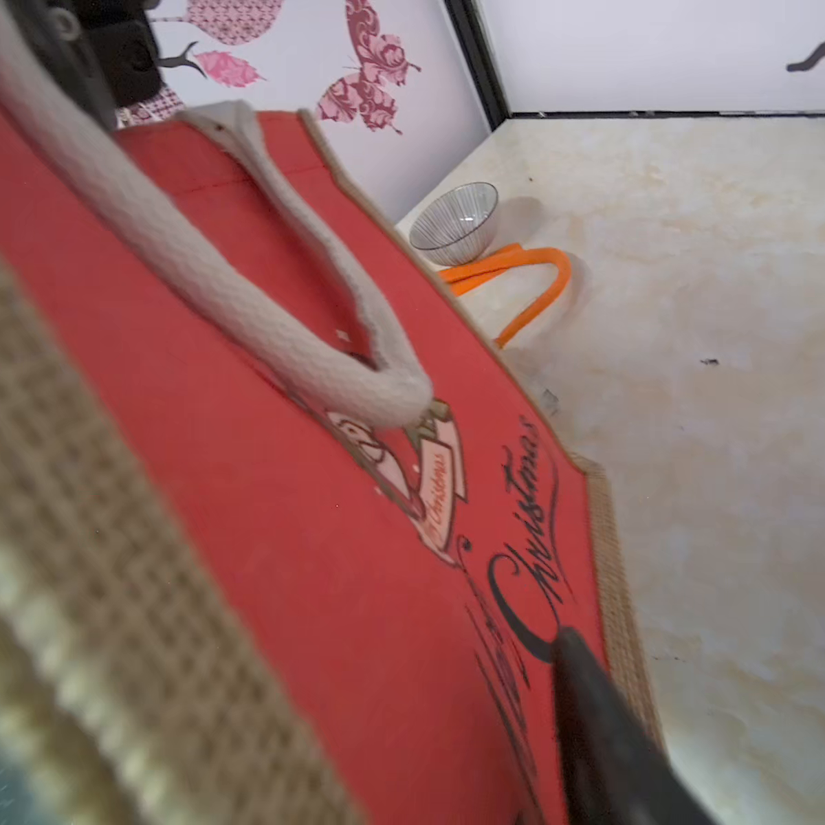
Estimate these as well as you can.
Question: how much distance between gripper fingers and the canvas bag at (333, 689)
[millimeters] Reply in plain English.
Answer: The fingertips are 28 mm from the canvas bag.

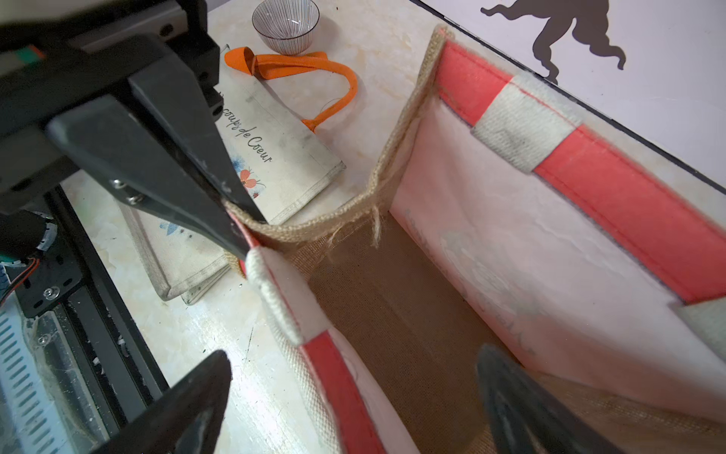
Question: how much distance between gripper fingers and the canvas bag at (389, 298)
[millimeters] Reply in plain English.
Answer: The fingertips are 236 mm from the canvas bag at (389, 298).

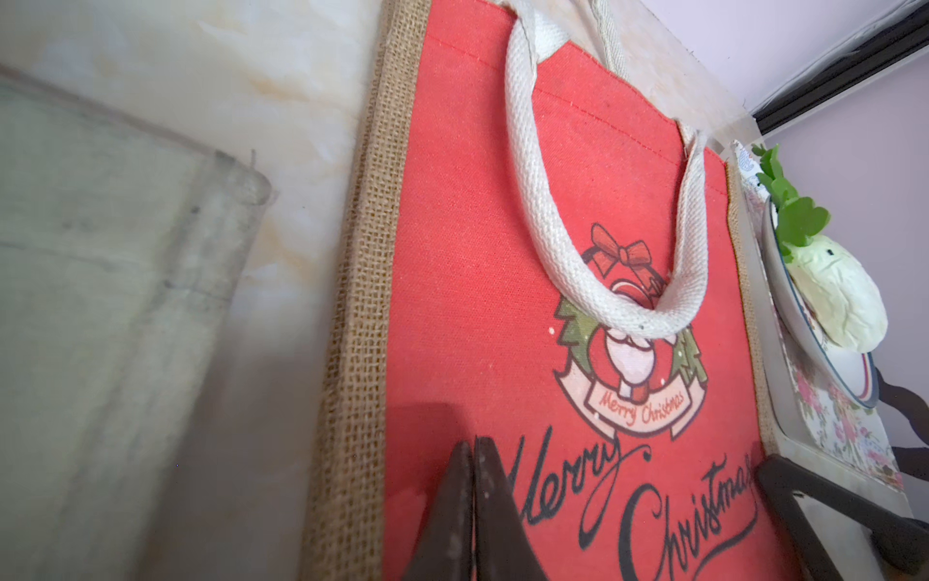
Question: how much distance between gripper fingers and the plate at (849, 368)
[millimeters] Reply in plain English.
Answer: The fingertips are 447 mm from the plate.

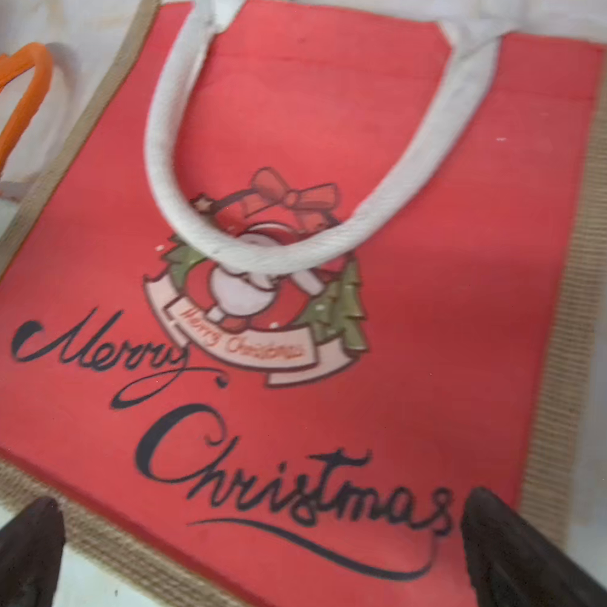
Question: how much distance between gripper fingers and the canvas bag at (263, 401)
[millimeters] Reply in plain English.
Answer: The fingertips are 75 mm from the canvas bag at (263, 401).

